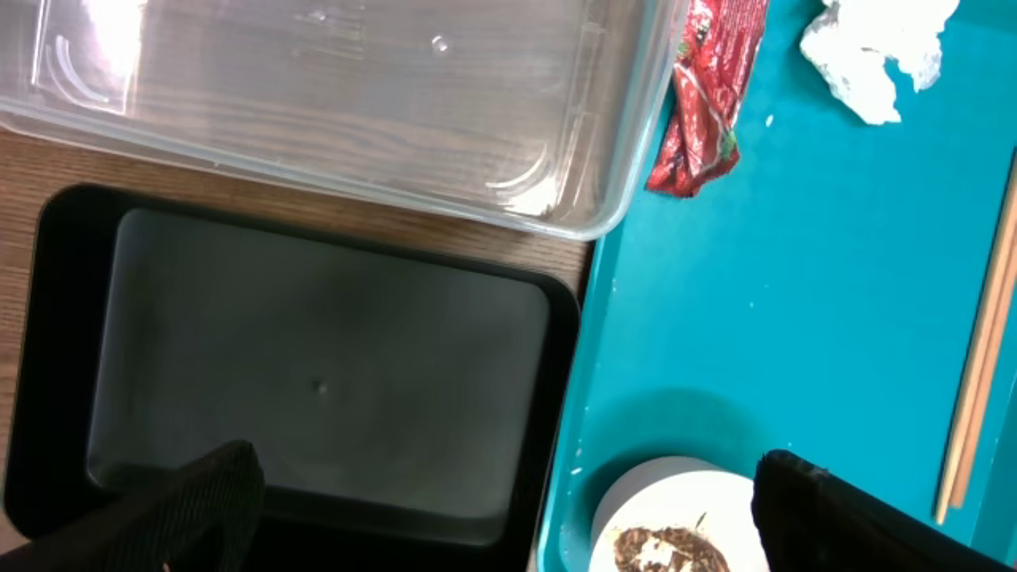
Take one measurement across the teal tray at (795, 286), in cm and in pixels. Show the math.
True size ~ 24.7 cm
Edges: (590, 286), (979, 286)
Size in the image = 979 - 590 = 389 px
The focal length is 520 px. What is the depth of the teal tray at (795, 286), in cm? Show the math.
Depth = focal length * true size / size in the image = 520 * 24.7 / 389 = 33.0 cm
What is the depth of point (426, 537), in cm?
31.9
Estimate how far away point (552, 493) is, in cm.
30.7
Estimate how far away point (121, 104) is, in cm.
28.0
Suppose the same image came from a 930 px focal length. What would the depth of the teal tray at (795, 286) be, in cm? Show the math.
Depth = focal length * true size / size in the image = 930 * 24.7 / 389 = 59.1 cm
